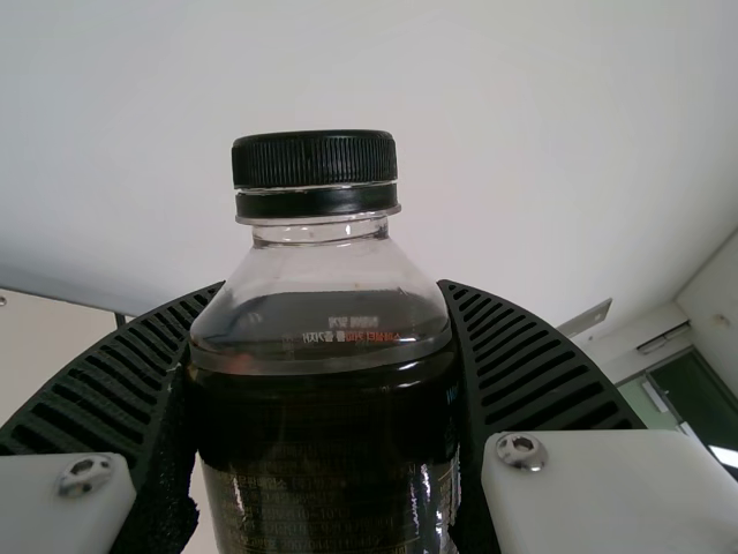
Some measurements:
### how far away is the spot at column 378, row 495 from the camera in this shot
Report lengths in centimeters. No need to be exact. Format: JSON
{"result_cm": 9}

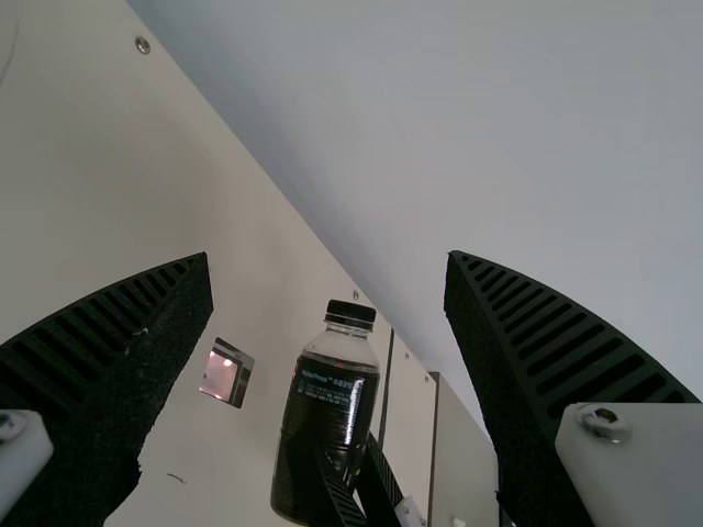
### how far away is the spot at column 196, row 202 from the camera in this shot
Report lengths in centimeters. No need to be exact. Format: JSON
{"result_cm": 39}

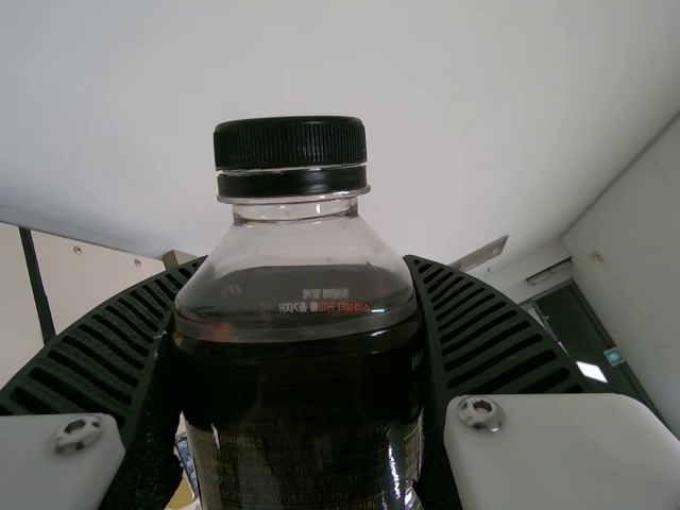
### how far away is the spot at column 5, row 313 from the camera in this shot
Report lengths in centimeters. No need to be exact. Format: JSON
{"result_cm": 52}

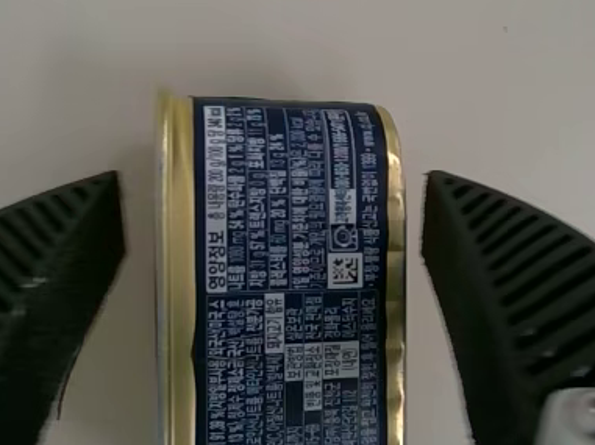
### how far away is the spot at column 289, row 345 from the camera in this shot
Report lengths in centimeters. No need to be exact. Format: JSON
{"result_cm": 12}

